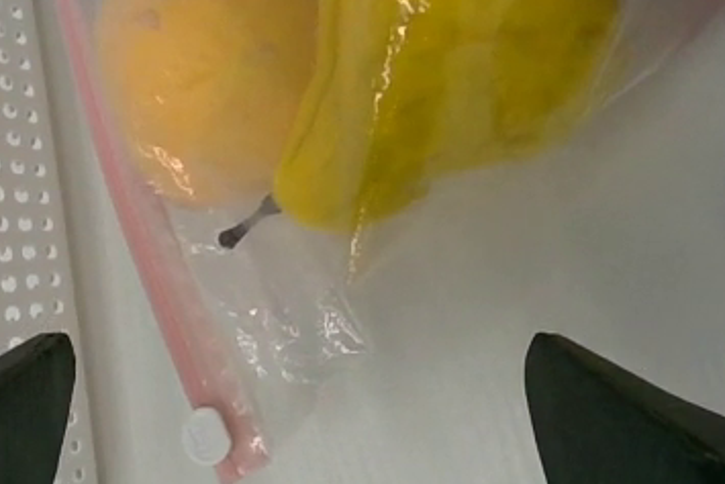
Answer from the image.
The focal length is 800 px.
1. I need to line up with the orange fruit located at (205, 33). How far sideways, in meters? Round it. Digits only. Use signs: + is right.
-0.02
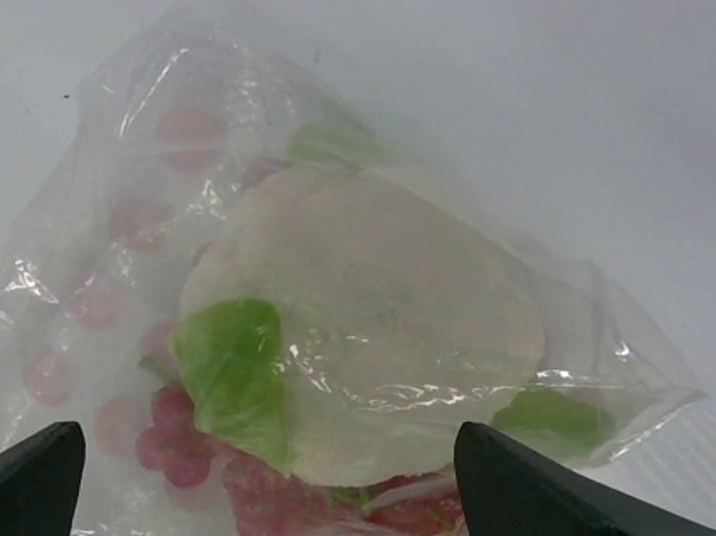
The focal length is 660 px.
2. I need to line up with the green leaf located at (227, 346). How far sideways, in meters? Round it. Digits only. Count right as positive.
-0.01
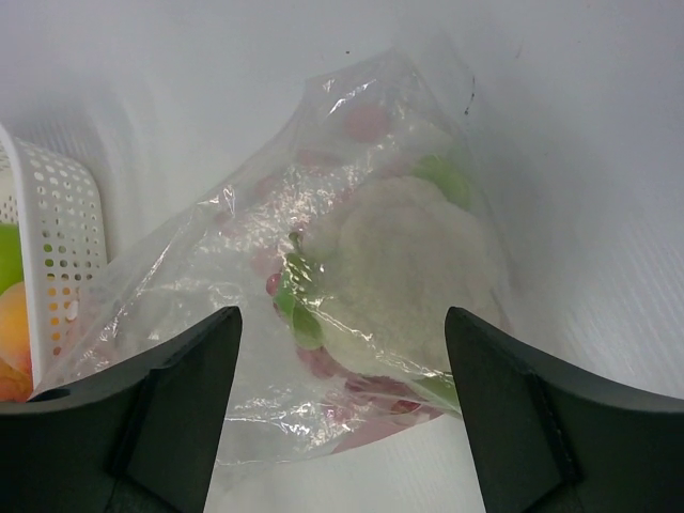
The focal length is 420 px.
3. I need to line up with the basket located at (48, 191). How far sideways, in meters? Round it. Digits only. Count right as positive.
-0.23
